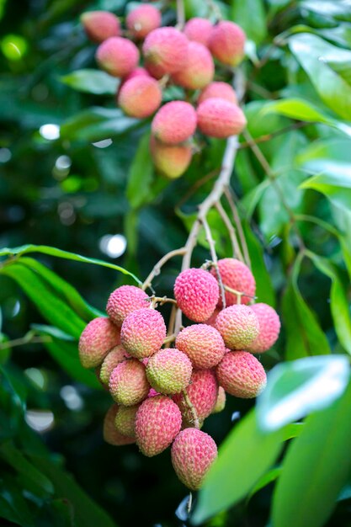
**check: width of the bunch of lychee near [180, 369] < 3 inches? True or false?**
false

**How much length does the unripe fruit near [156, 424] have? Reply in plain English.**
1.5 inches end to end.

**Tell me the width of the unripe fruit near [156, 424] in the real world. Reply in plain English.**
Around 1.1 inches, I'd say.

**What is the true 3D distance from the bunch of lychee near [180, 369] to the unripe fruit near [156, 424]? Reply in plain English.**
My estimate is 1.4 inches.

